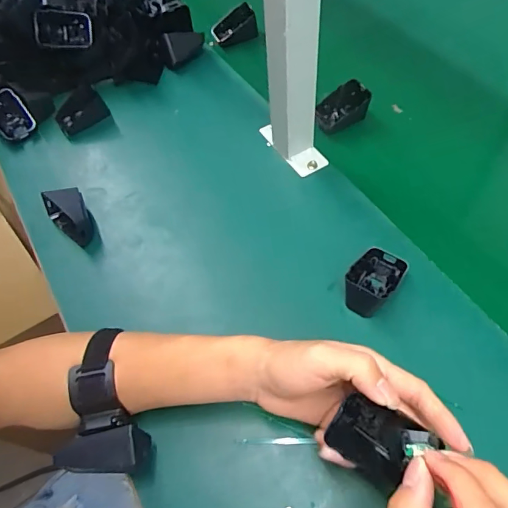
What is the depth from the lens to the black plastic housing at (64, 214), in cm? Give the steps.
Edges: (58, 189), (84, 248)
Actual size parallel to the image plane ≈ 7.2 cm
Size in the image = sqrt((84 - 58)^2 + (248 - 189)^2) = 64 px
Focal length ≈ 440 px
Depth = focal length * actual size / size in the image = 440 * 7.2 / 64 = 49.5 cm
